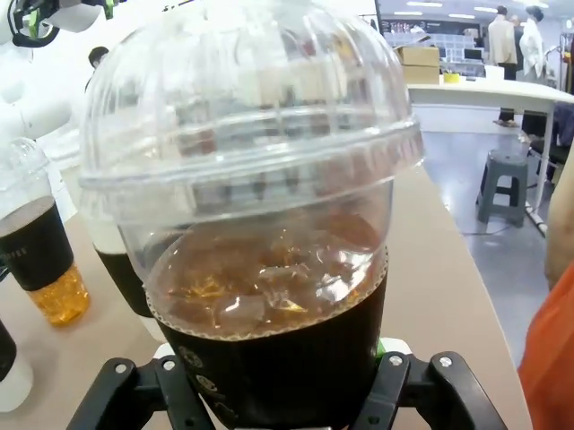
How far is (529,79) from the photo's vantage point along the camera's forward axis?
270.3cm

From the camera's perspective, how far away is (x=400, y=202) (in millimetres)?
378

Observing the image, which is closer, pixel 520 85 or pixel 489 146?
pixel 520 85

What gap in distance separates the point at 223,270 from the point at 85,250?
1.350ft

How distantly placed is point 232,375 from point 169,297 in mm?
24

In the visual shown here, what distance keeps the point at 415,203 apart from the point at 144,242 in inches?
14.04

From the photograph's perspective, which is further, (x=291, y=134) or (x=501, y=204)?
(x=501, y=204)

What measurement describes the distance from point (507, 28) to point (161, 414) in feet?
16.983

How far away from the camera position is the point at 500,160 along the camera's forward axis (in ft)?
5.483

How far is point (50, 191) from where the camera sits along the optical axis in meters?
0.230

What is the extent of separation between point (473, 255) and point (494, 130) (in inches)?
118.04

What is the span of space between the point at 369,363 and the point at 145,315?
0.185 m

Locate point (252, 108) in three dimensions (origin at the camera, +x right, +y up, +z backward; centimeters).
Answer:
(-0.7, 2.2, -6.0)

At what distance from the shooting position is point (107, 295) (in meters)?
0.296

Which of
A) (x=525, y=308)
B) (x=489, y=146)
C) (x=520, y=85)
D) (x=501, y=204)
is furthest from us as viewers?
(x=489, y=146)

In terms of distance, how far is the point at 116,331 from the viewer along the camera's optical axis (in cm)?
24.9

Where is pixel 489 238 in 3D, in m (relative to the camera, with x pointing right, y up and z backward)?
(1.214, -0.097, -1.701)

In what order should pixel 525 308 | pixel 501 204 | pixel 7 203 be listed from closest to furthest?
pixel 7 203 → pixel 525 308 → pixel 501 204

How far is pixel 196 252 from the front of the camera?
6.9 cm

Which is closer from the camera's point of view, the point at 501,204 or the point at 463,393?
the point at 463,393

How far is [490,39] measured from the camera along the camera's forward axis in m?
3.524

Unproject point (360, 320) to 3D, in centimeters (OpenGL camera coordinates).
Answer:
(1.7, -2.3, -7.4)

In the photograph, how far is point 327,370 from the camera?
0.244 feet
